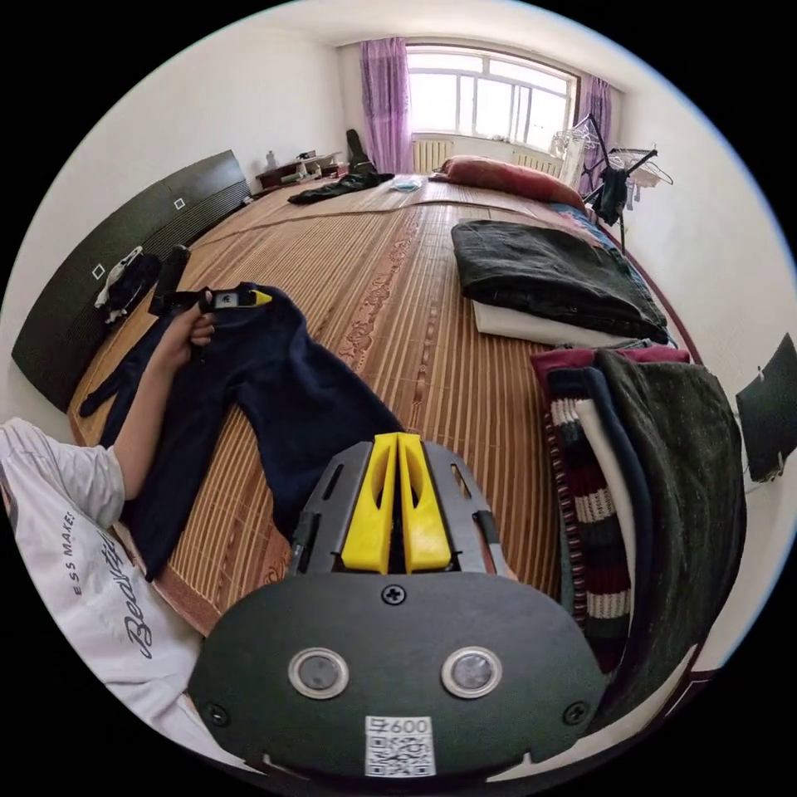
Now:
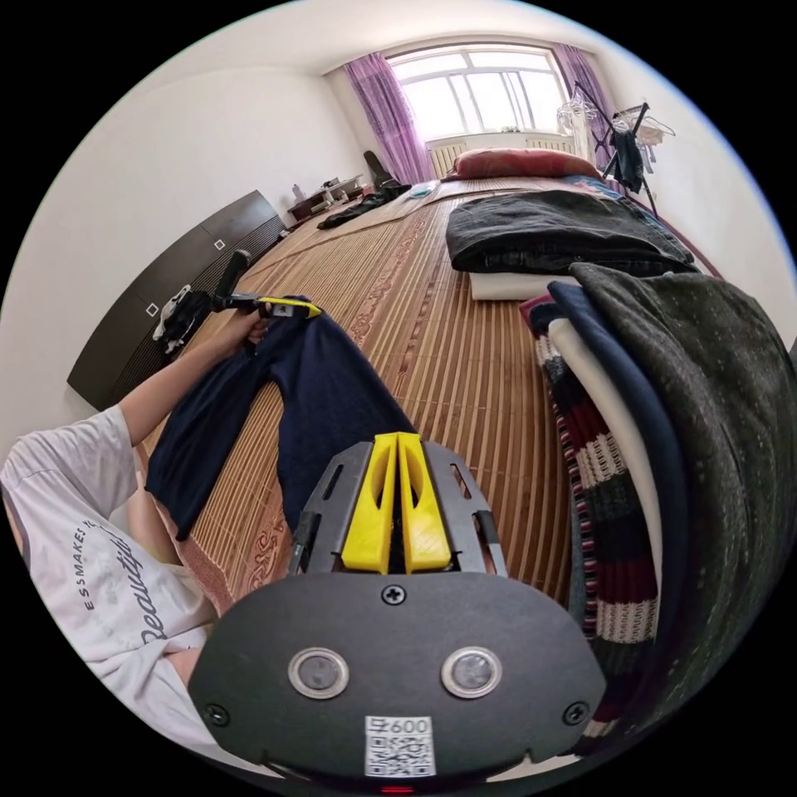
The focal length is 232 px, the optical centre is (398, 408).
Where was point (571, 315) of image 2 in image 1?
[597, 401]
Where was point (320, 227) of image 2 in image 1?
[292, 200]
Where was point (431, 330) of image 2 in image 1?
[440, 357]
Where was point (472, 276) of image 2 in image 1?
[478, 306]
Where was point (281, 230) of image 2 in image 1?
[246, 196]
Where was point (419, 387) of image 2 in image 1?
[435, 420]
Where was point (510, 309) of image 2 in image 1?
[509, 345]
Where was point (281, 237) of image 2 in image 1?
[243, 203]
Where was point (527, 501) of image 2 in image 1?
[528, 524]
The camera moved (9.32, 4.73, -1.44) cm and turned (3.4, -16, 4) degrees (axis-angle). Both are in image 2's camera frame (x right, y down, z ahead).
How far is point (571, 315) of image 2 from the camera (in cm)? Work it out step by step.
Match in image 1: (597, 401)
Lens distortion: too large to triangulate
Depth ≈ 11.2 cm
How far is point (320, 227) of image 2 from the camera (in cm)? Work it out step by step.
Match in image 1: (292, 200)
Lens distortion: too large to triangulate
Depth ≈ 112.6 cm
